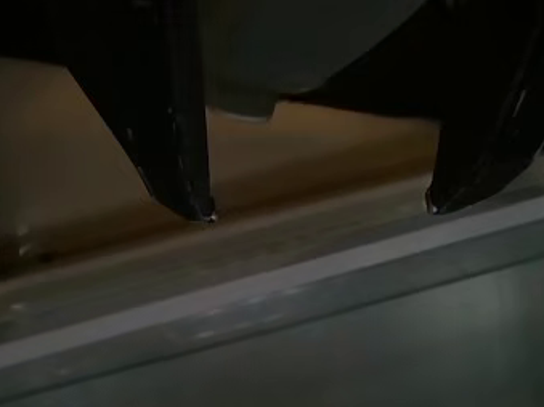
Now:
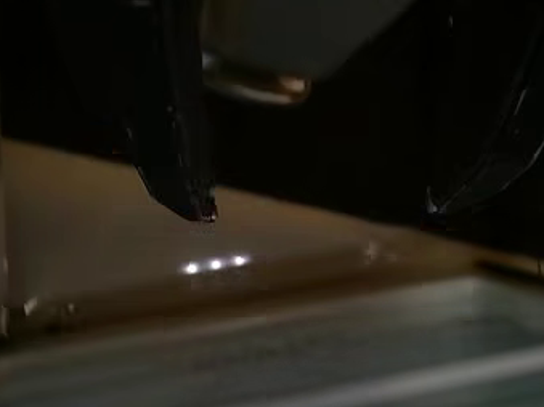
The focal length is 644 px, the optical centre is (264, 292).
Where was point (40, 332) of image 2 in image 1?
[34, 261]
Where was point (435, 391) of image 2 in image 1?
[471, 244]
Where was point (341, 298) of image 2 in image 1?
[351, 194]
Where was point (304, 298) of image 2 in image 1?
[312, 200]
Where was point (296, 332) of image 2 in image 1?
[307, 228]
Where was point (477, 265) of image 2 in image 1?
hidden
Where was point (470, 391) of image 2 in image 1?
[510, 242]
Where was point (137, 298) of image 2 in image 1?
[133, 218]
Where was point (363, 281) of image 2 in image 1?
[373, 180]
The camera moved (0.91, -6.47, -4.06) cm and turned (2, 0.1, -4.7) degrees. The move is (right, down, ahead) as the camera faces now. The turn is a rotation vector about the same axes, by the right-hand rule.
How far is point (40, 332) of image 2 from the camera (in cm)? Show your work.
Same point in image 1: (34, 261)
Lens distortion: small
With the camera's turn undone = (34, 261) rotated by (-2, -0.1, 4.7) degrees = (35, 265)
Parallax in y = 265 - 332 = -67 px
Pixels from centre = 265 - 292 = -27 px
Depth = (focal length × move down - pixels from centre × move ahead) / parallax = (644 × (-6.47) - (-27) × (-4.06)) / (-67) = (-4166.68 - 109.62) / (-67) = -4276.3 / (-67) = 63.8 cm
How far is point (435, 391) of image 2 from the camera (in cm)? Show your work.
Same point in image 1: (471, 244)
Lens distortion: small
With the camera's turn undone = (471, 244) rotated by (-2, -0.1, 4.7) degrees = (472, 284)
Parallax in y = 284 - 391 = -107 px
Pixels from centre = 284 - 292 = -8 px
Depth = (focal length × move down - pixels from centre × move ahead) / parallax = (644 × (-6.47) - (-8) × (-4.06)) / (-107) = (-4166.68 - 32.48) / (-107) = -4199.16 / (-107) = 39.2 cm
